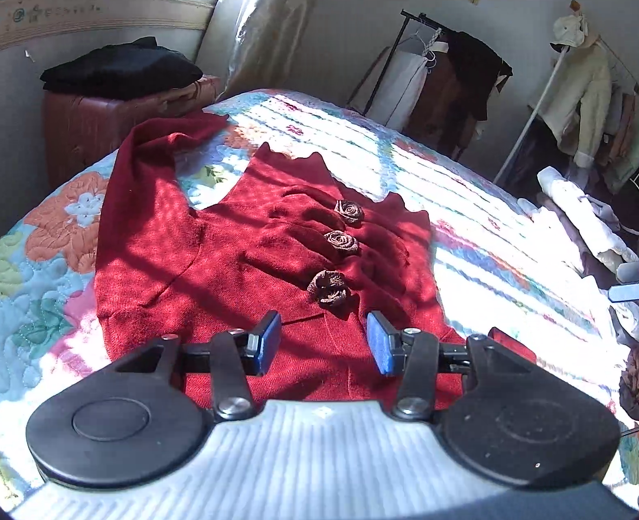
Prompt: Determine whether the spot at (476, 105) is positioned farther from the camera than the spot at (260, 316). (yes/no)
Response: yes

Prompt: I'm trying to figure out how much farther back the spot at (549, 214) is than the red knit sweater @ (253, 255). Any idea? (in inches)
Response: roughly 20.8 inches

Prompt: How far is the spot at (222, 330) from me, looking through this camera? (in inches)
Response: roughly 10.6 inches

